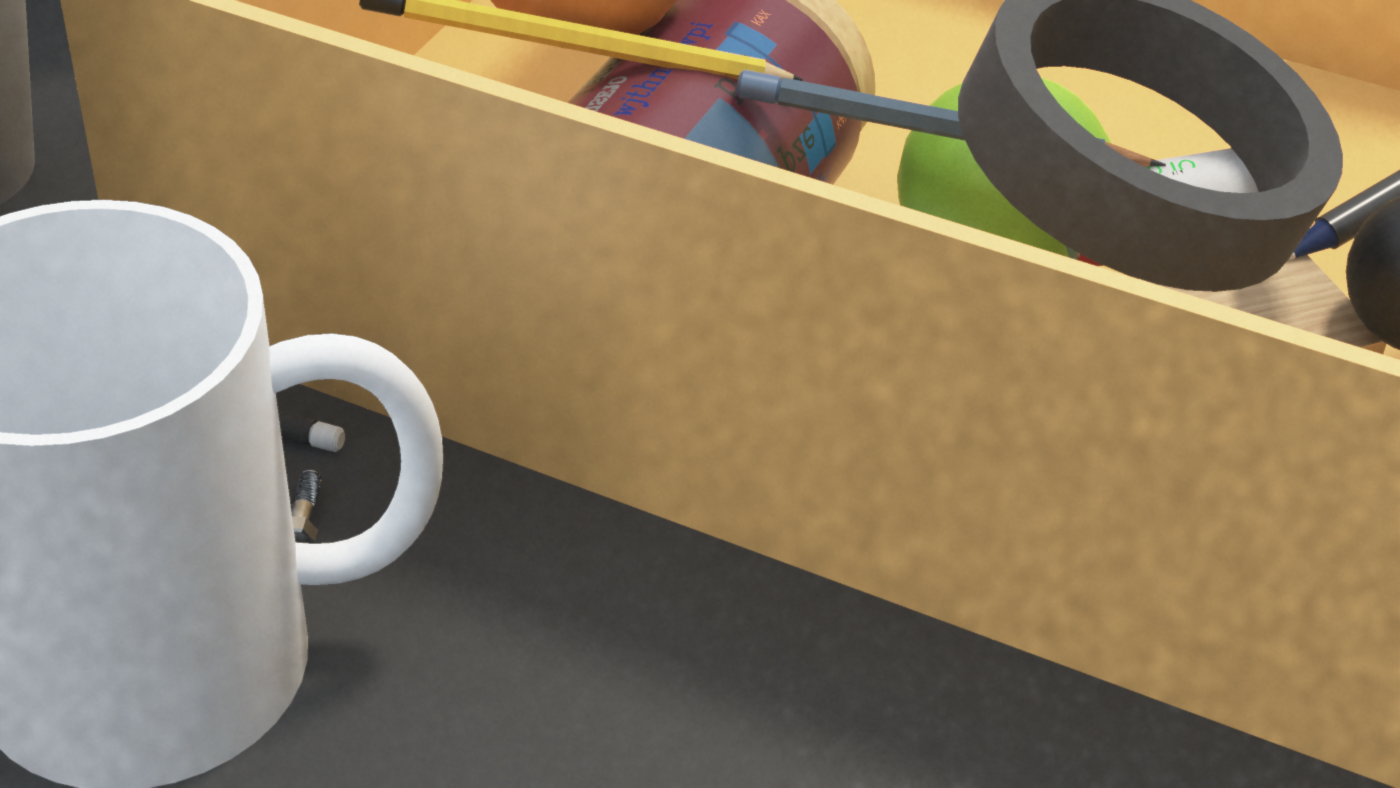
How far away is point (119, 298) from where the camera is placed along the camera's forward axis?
1.691ft

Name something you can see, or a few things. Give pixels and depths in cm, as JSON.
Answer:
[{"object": "pencil", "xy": [573, 36], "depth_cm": 59.3}]

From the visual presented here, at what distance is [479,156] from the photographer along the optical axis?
535 mm

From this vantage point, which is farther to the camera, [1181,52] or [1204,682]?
[1181,52]

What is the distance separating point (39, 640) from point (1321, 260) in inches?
15.67

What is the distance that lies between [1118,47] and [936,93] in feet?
0.50

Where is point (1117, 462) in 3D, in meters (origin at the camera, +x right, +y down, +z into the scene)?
(0.096, 0.016, 0.503)

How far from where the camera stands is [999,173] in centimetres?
53.6

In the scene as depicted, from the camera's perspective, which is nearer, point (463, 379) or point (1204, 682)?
point (1204, 682)

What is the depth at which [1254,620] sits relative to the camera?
514 mm

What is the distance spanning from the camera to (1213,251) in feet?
1.72

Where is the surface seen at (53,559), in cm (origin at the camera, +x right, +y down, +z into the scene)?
(-13.6, 3.5, 46.2)

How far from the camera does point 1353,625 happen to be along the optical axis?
501 mm

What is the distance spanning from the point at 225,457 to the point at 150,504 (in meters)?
0.02

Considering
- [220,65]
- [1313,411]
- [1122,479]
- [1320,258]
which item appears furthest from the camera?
[1320,258]

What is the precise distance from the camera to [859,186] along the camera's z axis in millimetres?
694

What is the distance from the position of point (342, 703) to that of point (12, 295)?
12.5cm

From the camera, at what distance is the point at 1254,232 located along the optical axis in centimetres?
52.4
